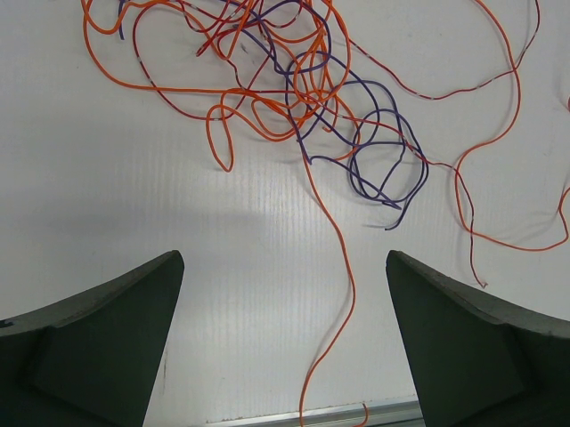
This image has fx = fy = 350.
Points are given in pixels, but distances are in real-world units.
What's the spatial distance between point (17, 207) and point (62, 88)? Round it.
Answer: approximately 8 centimeters
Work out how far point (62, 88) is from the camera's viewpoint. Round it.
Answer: approximately 21 centimeters
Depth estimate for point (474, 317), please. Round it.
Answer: approximately 8 centimeters
